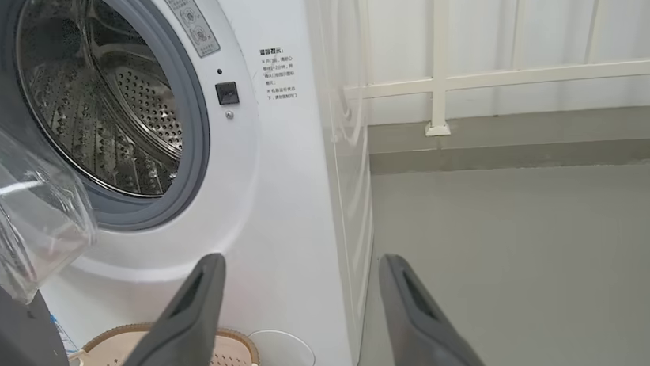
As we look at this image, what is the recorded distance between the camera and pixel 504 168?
1.254 m

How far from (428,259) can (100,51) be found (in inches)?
33.48

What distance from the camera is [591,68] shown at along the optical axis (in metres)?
1.257

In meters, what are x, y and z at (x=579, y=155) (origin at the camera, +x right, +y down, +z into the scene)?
(0.733, -0.075, 1.199)

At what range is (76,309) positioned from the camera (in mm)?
621

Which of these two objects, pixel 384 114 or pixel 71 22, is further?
pixel 384 114

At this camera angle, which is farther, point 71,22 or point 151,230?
point 71,22

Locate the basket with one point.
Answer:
[111,364]

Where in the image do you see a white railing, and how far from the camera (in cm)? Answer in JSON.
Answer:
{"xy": [440, 77], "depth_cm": 131.5}

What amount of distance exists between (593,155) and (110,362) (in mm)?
1333

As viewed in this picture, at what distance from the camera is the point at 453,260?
886 millimetres

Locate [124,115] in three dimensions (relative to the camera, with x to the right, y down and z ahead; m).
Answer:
(-0.457, -0.154, 0.866)

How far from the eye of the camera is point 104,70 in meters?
0.834

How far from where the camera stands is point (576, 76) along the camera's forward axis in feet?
4.180

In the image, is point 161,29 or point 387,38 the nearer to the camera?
point 161,29

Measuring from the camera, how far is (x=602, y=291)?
75.2 cm

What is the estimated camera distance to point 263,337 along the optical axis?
22.05 inches

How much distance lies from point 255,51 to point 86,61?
0.628m

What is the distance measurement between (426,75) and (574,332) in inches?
37.42
